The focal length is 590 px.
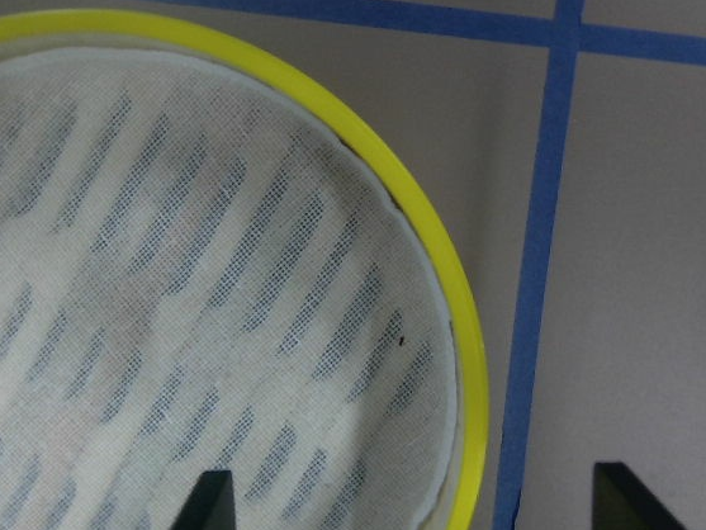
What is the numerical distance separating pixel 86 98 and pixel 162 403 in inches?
4.10

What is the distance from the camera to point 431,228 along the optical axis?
0.510ft

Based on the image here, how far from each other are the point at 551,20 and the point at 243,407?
6.80 inches

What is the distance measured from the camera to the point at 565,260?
0.212m

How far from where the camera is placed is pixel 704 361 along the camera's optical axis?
0.214 metres

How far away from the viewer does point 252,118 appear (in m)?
0.190

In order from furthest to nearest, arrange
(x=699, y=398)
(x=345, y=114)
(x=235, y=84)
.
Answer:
(x=699, y=398)
(x=235, y=84)
(x=345, y=114)

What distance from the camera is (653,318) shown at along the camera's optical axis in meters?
0.213

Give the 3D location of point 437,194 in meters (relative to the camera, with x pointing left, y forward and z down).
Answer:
(-0.031, 0.211, -0.026)

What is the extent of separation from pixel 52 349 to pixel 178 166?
7.6cm

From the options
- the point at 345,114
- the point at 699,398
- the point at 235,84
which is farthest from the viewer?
the point at 699,398

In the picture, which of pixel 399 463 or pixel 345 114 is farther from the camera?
pixel 399 463

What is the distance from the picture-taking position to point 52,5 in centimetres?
21.0

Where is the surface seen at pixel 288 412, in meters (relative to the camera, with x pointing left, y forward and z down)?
(0.022, 0.202, 0.050)

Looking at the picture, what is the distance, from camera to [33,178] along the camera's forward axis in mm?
197

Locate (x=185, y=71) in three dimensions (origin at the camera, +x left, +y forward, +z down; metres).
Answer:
(0.053, 0.186, -0.061)

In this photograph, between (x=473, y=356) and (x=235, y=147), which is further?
(x=235, y=147)

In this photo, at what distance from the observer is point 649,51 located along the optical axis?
8.01 inches

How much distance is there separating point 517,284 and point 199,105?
0.416 ft

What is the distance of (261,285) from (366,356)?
0.043 meters

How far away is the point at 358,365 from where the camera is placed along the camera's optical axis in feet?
0.654

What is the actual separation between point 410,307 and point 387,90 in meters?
0.078
